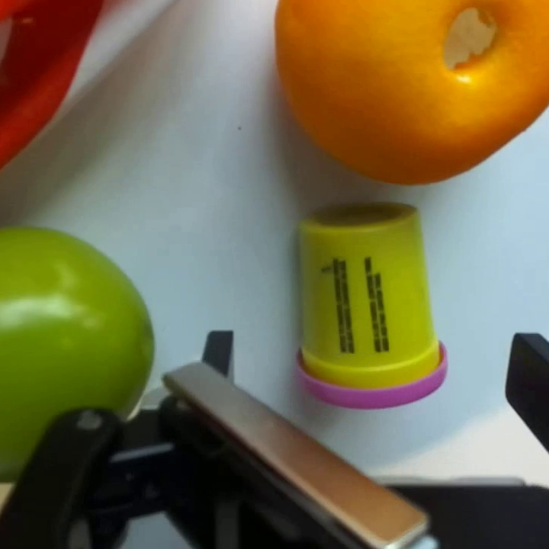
Taking the yellow tub located at (x=366, y=297) as reference, the green pear appears on the left side in the photo.
The position of the green pear located at (x=15, y=344), relative to the orange located at (x=419, y=92) in the camera's left/right, up/down and forward/back directions, is 9.3 cm left, 5.7 cm down and 0.8 cm forward.
the on-screen vertical direction for getting the yellow tub located at (x=366, y=297) to the orange located at (x=419, y=92) is up
